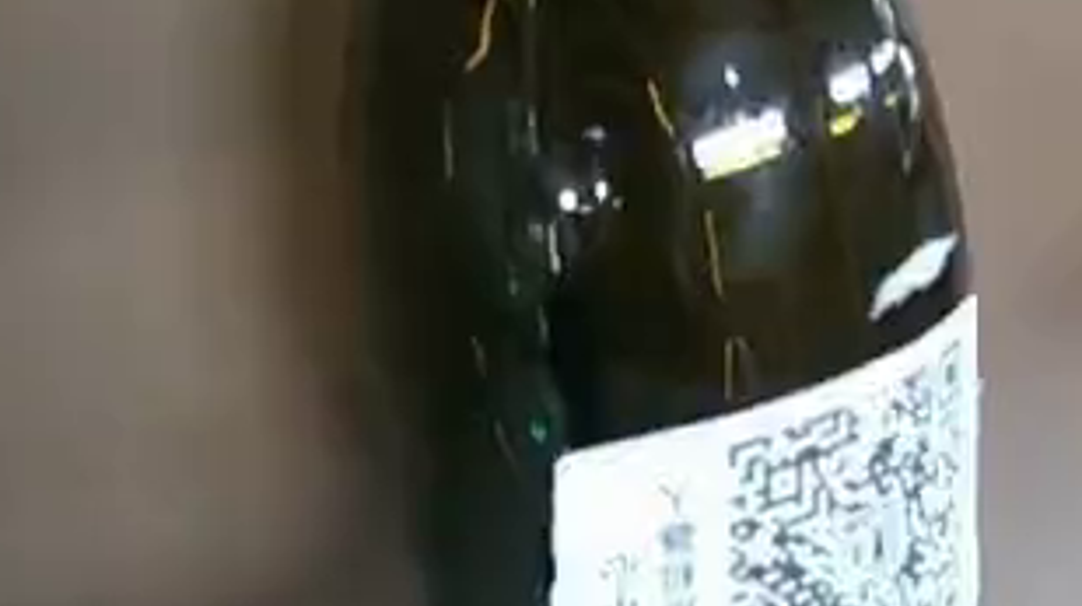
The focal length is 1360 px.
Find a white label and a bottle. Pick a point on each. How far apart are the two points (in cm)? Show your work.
White label: pixel (786, 541), depth ≈ 16.5 cm
Bottle: pixel (670, 267), depth ≈ 15.2 cm
Offset in the image plane ≈ 3.5 cm
Depth offset = 16.5 − 15.2 = 1.3 cm
Total distance = √(offset in the image plane² + depth offset²) = √(3.5² + 1.3²) = 3.7 cm
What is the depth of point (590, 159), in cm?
15.0
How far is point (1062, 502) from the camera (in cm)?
38.9
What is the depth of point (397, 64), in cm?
15.9
